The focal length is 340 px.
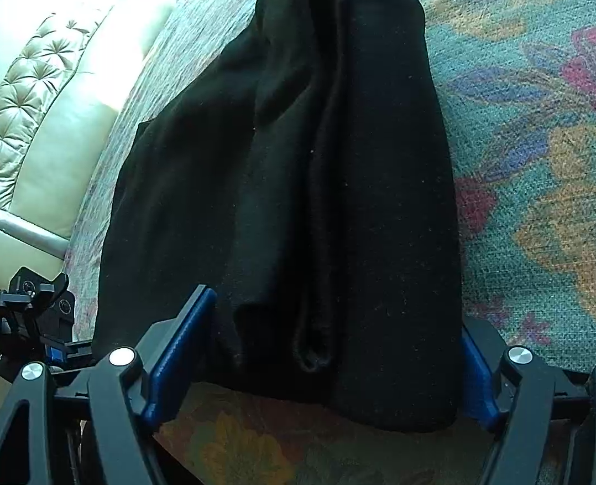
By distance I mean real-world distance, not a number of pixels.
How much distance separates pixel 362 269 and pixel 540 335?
5.5 cm

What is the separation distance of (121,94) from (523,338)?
4.354 ft

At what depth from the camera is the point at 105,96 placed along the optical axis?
3.329 feet

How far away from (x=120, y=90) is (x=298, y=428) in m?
1.291

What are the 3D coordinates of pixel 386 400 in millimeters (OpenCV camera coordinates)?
(20, 37, 72)

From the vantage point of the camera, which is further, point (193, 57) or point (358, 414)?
point (193, 57)

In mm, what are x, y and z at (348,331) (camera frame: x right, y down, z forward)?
(12, 23, 83)

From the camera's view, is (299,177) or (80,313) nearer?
(299,177)

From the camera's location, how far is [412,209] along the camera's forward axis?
0.269ft

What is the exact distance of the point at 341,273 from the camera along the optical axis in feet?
0.286

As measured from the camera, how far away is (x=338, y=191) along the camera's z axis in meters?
0.092

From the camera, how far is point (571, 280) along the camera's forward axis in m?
0.071

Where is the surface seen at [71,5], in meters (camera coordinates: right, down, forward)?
(-1.026, -0.968, 0.961)

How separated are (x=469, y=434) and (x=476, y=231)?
6.5 centimetres

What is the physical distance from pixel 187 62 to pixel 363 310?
574 mm

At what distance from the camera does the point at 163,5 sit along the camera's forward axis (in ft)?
3.833

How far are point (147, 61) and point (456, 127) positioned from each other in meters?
1.197

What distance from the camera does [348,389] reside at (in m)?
0.079

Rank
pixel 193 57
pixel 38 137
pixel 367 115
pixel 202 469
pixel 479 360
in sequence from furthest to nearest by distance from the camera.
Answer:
pixel 38 137 → pixel 193 57 → pixel 202 469 → pixel 367 115 → pixel 479 360

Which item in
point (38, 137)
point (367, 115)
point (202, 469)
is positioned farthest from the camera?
point (38, 137)

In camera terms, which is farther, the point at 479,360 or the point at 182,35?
the point at 182,35

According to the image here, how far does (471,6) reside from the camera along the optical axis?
0.117m

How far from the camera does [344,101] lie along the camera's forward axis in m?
0.096
